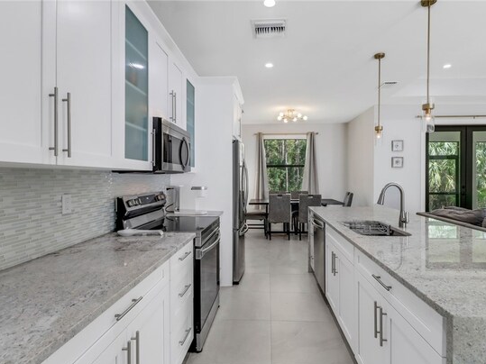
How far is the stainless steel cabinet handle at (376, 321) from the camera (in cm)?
139.9
